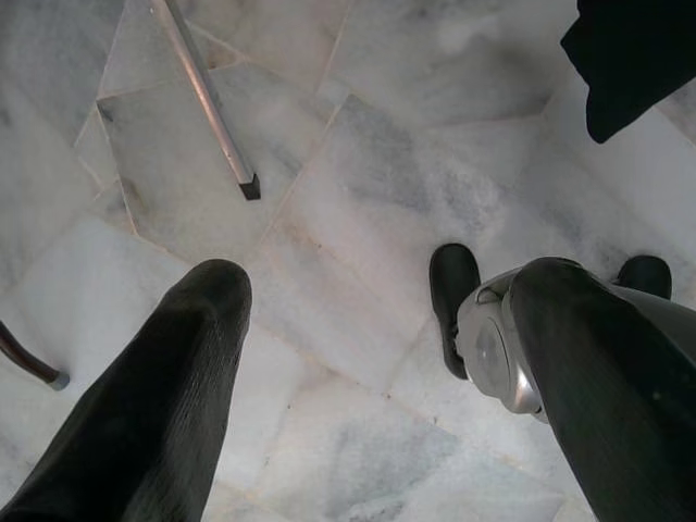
1. is the camera less than 1.4 m away from the marble floor located at <359, 164>
Yes.
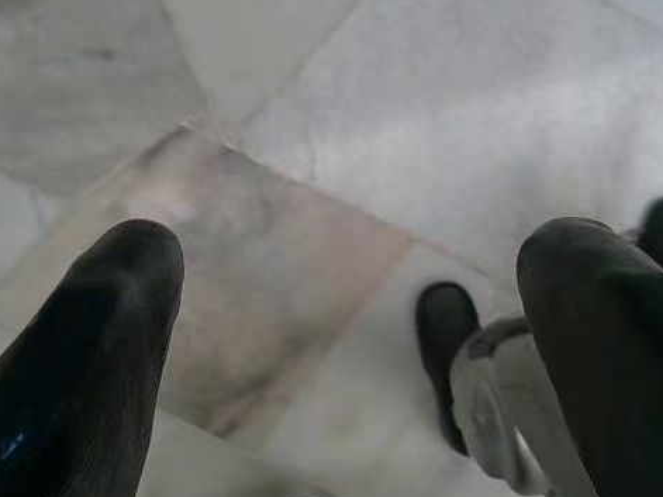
2. is the camera less than 0.9 m away from the spot at <370, 10>
Yes.
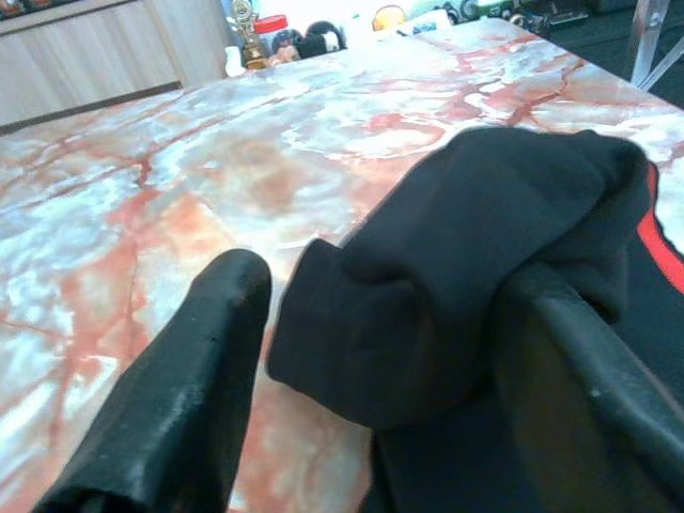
3. is the camera less than 0.11 m away from the spot at <267, 398>
No.
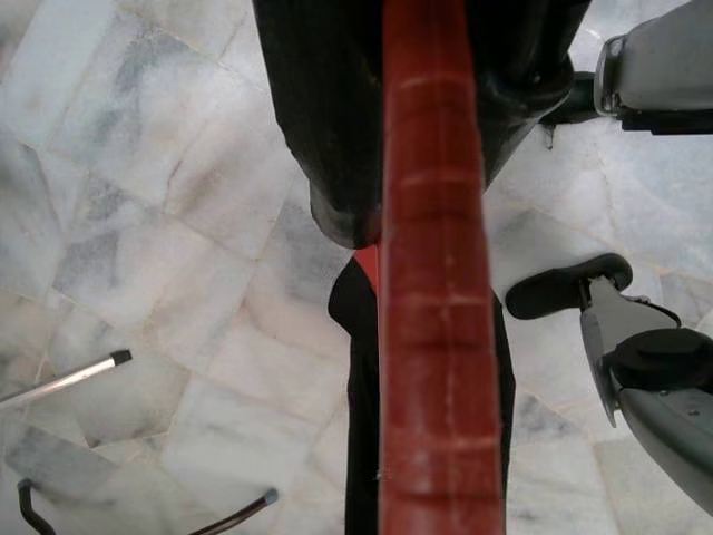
4. is the camera less than 0.4 m away from the spot at <228, 408>
No.
